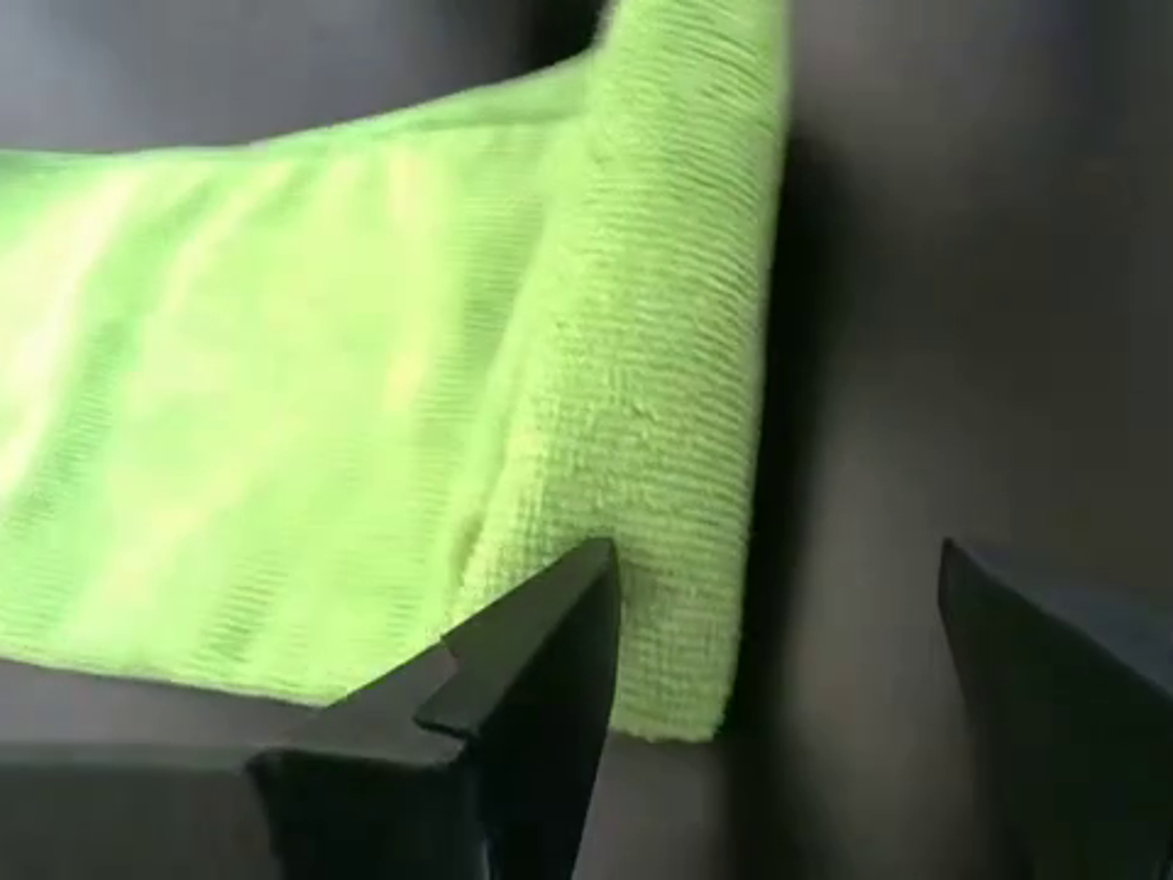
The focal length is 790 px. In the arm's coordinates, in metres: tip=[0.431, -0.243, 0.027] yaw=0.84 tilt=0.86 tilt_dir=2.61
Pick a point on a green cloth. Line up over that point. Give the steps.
Green cloth: pixel (348, 358)
Spot straight below the gripper: (809, 642)
Gap right in the picture: about -0.100 m
Gap up in the picture: about 0.070 m
Picture right, in the arm's axes = (cos(yaw), sin(yaw)) = (cos(0.84), sin(0.84)) = (0.667, 0.745)
Picture up, in the arm's axes = (-sin(yaw), cos(yaw)) = (-0.745, 0.667)
Move = gap right * picture right + gap up * picture up = -0.100 * (0.667, 0.745) + 0.070 * (-0.745, 0.667) = (-0.119, -0.028) m
Target = tip + move = (0.431, -0.243) + (-0.119, -0.028) = (0.312, -0.271) m
Length of the move = sqrt((-0.119)^2 + (-0.028)^2) = 0.122 m
Lined up before the move (within 0.02 m)? 0.122 >= 0.02, so no
